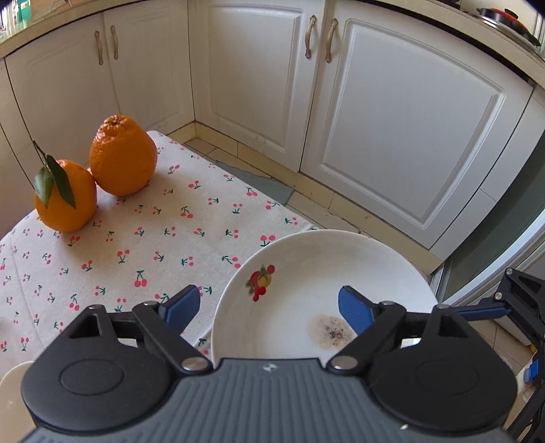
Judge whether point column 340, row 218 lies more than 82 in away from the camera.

No.

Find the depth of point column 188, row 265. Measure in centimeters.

22 cm.

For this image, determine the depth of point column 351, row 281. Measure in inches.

8 in.

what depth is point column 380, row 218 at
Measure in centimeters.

88 cm.

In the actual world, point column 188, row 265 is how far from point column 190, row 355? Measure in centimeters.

16 cm.

